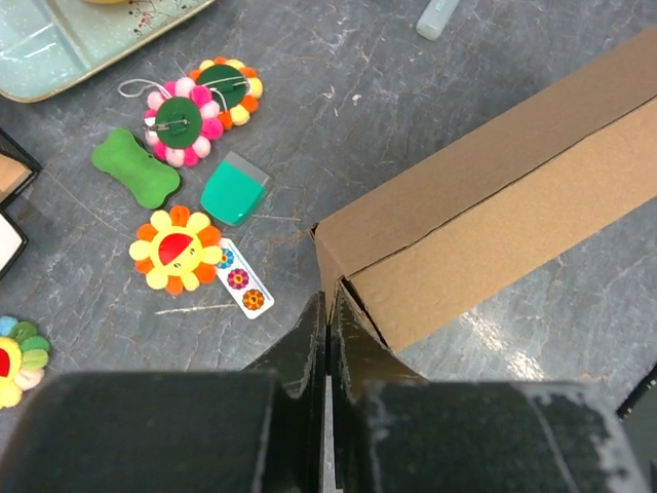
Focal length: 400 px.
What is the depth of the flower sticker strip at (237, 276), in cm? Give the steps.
Actual size: about 5.8 cm
Edges: (222, 255), (263, 311)
Size in pixels = sqrt((263 - 222)^2 + (311 - 255)^2) = 69 px
Distance from the camera = focal length * actual size / size in pixels = 400 * 5.8 / 69 = 33.6 cm
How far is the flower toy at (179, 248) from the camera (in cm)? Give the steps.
Actual size: about 7.0 cm
Edges: (137, 270), (218, 229)
Size in pixels = sqrt((218 - 137)^2 + (270 - 229)^2) = 91 px
Distance from the camera = focal length * actual size / size in pixels = 400 * 7.0 / 91 = 30.8 cm
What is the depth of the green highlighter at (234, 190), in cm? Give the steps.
Actual size: about 5.2 cm
Edges: (215, 218), (252, 166)
Size in pixels = sqrt((252 - 215)^2 + (218 - 166)^2) = 64 px
Distance from the camera = focal length * actual size / size in pixels = 400 * 5.2 / 64 = 32.5 cm
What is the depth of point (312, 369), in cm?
8.1
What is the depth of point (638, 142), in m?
0.15
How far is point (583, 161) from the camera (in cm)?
15.1
